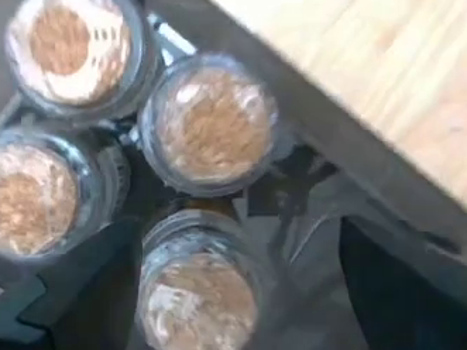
> Left of the end effector or right of it, where's the small jar at (82, 51)?
left
